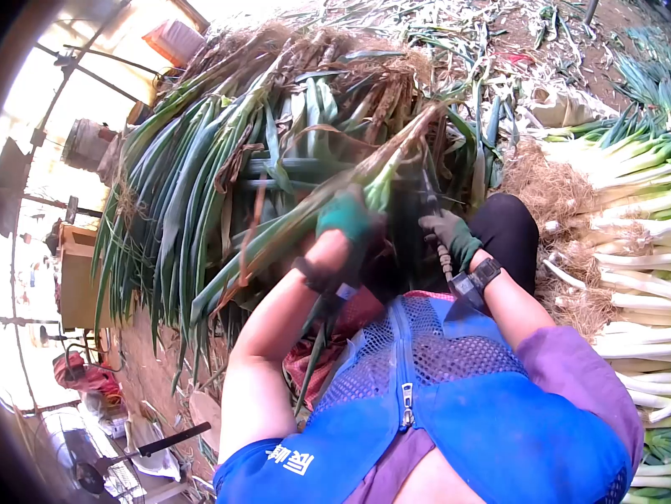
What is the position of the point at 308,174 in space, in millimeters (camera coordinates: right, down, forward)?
(-51, -141, 455)

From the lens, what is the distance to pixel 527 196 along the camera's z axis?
1.792ft

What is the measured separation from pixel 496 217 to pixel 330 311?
0.360 metres

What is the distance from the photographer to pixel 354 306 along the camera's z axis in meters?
0.464

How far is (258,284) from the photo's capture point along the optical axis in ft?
1.552

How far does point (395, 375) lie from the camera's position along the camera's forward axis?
0.226 metres

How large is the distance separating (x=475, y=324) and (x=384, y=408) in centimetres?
16.2

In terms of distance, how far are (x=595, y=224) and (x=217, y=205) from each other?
0.753m

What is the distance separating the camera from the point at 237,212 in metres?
0.450

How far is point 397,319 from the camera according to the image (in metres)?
0.375

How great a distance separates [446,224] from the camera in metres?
0.439

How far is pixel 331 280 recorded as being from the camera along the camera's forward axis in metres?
0.362

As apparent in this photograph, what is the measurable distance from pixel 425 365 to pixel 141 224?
1.956ft

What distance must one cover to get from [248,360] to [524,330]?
398 millimetres

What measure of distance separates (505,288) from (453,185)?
1.861 feet

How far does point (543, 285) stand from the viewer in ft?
1.580

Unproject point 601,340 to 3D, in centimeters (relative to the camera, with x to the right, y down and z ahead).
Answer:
(49.3, 16.7, 26.2)

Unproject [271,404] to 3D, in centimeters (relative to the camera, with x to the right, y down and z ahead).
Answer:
(-7.0, 15.5, 22.7)

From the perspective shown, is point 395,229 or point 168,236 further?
point 395,229
